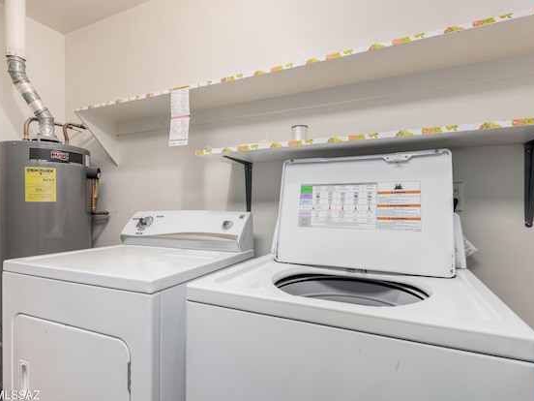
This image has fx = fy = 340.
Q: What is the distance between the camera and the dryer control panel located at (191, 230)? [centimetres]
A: 130.0 centimetres
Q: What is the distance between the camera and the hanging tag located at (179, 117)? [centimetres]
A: 127.7 centimetres
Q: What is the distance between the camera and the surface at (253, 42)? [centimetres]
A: 138.8 centimetres
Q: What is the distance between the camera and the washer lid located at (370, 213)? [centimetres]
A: 104.5 centimetres
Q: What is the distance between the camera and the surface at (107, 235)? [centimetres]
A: 176.2 centimetres
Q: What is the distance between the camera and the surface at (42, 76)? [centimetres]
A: 174.0 centimetres
